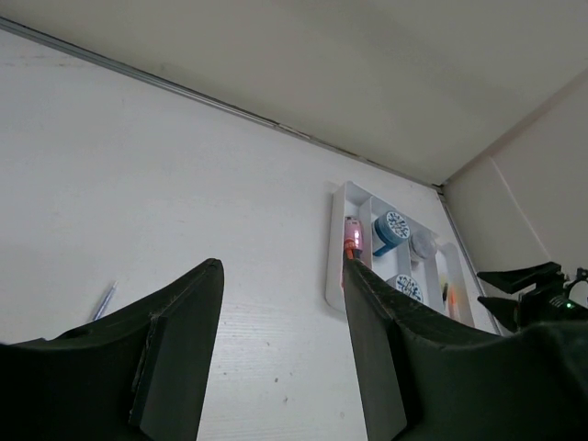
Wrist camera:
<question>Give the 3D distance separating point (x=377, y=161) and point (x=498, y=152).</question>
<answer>roughly 33.0 cm</answer>
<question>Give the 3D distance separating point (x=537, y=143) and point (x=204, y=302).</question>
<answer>roughly 99.2 cm</answer>
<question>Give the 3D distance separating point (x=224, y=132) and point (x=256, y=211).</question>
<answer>roughly 17.3 cm</answer>
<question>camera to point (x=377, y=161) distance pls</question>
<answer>roughly 93.5 cm</answer>
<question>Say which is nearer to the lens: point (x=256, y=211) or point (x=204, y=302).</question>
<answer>point (x=204, y=302)</answer>
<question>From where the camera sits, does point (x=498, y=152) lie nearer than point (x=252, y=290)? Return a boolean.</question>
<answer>false</answer>
